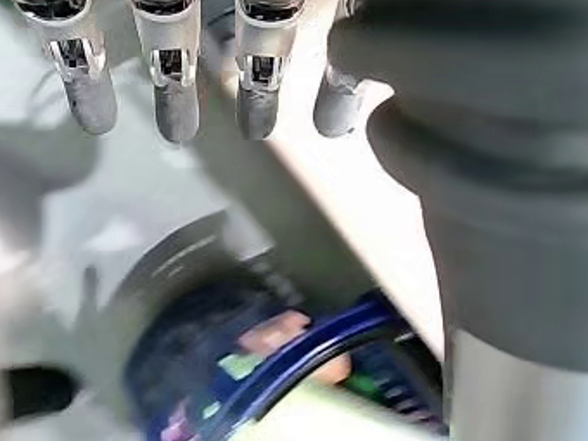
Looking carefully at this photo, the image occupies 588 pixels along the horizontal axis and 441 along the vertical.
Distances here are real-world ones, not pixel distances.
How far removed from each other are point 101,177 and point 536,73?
26.52 inches

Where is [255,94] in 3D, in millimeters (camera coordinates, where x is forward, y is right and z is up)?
(166, -12, 38)

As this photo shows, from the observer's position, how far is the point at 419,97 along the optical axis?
0.066m

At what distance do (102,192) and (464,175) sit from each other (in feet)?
2.183

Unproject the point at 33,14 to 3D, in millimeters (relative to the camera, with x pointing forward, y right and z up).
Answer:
(120, -60, 47)

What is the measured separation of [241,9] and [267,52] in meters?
0.015

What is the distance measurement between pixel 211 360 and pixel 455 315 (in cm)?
43.2

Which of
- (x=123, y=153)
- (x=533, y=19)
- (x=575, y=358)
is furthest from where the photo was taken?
(x=123, y=153)

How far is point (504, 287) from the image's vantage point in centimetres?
7.3

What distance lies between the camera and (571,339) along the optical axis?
0.073 metres

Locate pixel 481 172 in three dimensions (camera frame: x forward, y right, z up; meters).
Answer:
(0.065, 0.021, 0.005)

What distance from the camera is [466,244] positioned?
0.072 m

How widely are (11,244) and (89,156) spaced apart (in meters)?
0.145

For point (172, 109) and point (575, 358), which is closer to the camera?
point (575, 358)

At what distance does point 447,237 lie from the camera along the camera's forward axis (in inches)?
2.93

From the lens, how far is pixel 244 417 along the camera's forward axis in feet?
1.394

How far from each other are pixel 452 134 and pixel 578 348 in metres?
0.033

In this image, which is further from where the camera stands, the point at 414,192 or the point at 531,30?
the point at 414,192

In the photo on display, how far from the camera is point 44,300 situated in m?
0.659

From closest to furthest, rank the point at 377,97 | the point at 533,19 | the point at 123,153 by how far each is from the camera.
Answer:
the point at 533,19 < the point at 377,97 < the point at 123,153

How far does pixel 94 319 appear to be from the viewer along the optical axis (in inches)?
27.65

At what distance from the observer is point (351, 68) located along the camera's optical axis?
0.073m
